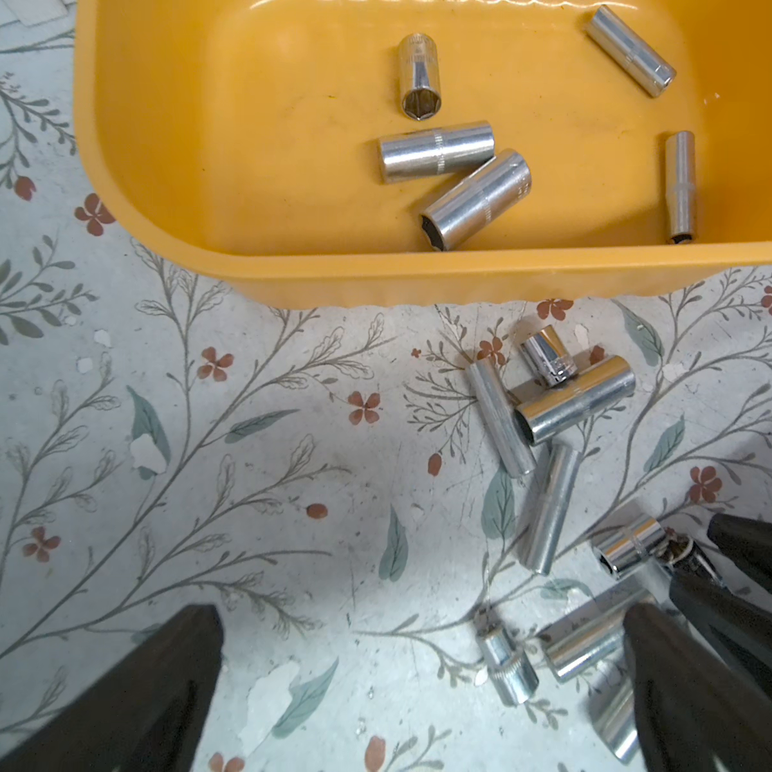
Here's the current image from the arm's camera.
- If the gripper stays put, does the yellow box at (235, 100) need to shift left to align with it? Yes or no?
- No.
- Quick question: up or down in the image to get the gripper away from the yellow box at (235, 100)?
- Down.
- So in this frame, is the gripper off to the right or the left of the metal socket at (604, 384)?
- Left.
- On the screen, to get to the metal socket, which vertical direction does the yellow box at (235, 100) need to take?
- Down.
